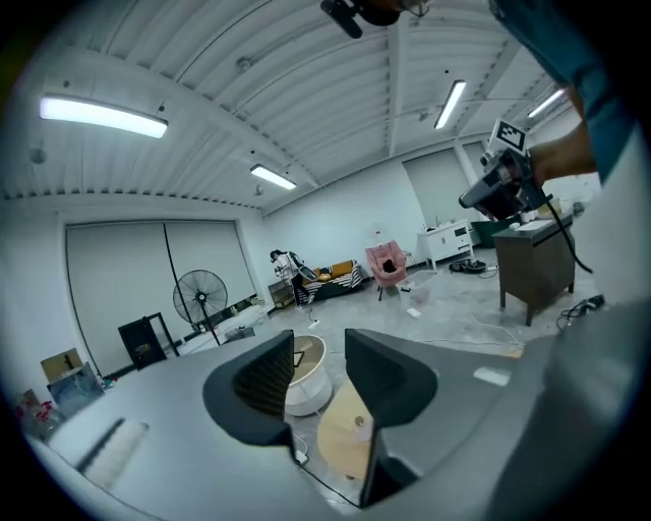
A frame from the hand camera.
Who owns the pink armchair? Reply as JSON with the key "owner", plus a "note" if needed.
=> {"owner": null, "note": "The photo can't show who owns the pink armchair."}
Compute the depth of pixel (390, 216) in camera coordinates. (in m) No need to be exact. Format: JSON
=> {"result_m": 3.5}
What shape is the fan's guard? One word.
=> Round
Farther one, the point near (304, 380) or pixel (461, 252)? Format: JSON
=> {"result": "pixel (461, 252)"}
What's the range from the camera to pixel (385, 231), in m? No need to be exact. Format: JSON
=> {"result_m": 3.6}
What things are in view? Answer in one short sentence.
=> A black gripper, a black fan, a pink armchair, a white cabinet, a dark desk, window blinds and ceiling lights are in view.
